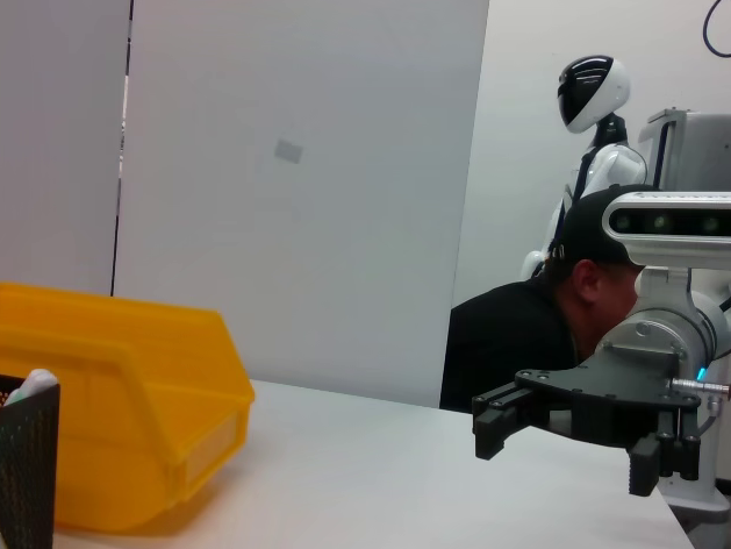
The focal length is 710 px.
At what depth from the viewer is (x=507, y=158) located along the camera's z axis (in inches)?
97.95

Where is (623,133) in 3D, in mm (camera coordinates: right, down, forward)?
(711, -390, 1979)

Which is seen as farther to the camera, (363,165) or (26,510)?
(363,165)

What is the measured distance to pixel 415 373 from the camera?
0.810 metres

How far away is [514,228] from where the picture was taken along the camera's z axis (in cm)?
250.7

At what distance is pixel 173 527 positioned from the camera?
1.480ft

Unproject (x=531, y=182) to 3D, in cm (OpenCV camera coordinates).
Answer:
(57.8, -32.2, 247.9)

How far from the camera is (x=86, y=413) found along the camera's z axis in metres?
0.414

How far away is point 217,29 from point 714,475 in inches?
71.38

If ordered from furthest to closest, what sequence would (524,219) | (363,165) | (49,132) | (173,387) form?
(524,219), (363,165), (49,132), (173,387)

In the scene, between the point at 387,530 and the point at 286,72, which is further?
the point at 286,72

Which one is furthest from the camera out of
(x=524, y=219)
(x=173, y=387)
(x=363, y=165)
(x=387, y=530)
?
(x=524, y=219)

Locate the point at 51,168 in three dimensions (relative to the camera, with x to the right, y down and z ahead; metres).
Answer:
(-0.313, -0.106, 0.711)

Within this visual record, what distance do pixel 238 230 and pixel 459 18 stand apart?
33.9 cm

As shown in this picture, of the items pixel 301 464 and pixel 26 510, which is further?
pixel 301 464

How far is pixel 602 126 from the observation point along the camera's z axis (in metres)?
2.000

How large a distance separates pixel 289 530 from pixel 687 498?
1831 millimetres

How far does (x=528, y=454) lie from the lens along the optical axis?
0.657 m

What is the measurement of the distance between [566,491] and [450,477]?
0.309ft

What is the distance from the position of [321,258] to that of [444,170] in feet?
0.561

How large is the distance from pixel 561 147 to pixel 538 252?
17.66 inches

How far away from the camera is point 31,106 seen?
66.8 centimetres

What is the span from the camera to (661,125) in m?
1.957
